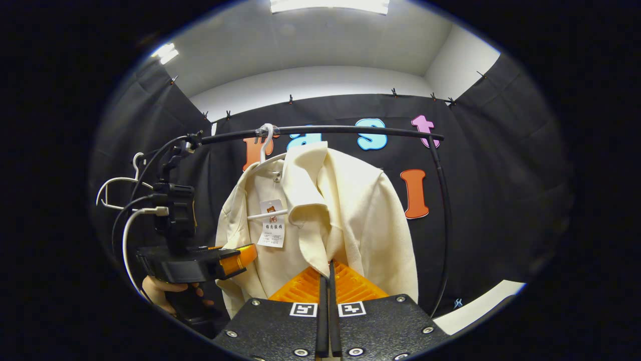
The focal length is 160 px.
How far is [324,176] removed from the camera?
0.20m

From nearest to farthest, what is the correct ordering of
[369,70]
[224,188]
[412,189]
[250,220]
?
[250,220], [412,189], [224,188], [369,70]

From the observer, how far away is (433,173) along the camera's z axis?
2.824 feet

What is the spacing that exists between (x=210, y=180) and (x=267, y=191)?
3.345 feet

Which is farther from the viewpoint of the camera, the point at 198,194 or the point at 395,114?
the point at 395,114

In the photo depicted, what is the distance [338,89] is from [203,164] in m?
2.06

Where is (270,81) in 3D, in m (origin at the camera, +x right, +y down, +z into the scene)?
(-0.854, -1.942, 2.041)

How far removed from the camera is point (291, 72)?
2.15 m

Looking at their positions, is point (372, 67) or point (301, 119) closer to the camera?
point (301, 119)

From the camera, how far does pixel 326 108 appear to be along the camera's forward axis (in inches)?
43.68

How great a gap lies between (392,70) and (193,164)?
3.39 m

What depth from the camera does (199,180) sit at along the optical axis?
0.90 meters

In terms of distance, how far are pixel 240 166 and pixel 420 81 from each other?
10.590 ft

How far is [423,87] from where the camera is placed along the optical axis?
1.87 metres

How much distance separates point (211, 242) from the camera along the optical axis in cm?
82.7

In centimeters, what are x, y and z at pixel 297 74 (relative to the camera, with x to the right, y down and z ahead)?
(-42.1, -214.6, 213.3)

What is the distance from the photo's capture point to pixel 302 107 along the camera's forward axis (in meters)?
1.14
